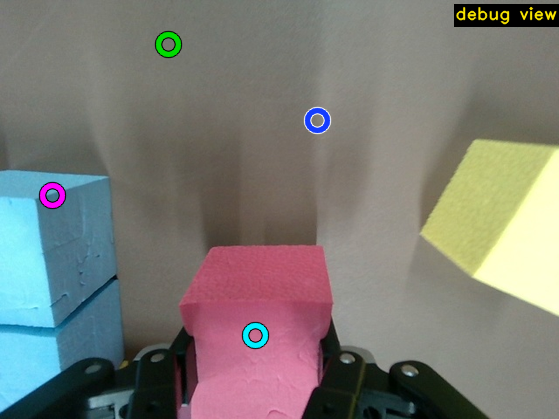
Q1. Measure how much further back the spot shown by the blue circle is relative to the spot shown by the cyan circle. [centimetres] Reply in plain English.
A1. Relative to the camera, the spot shown by the blue circle is deeper than the spot shown by the cyan circle by 5.1 centimeters.

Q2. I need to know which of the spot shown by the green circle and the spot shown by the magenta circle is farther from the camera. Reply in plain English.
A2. Measured from the camera, the farther of the spot shown by the green circle and the spot shown by the magenta circle is the spot shown by the green circle.

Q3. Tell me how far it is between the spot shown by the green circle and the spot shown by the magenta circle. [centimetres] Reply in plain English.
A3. The segment joining the spot shown by the green circle and the spot shown by the magenta circle has a length of 9.4 centimeters.

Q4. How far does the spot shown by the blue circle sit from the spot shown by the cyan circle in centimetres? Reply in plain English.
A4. In the real scene, the spot shown by the cyan circle and the spot shown by the blue circle are separated by 11.4 centimeters, point to point.

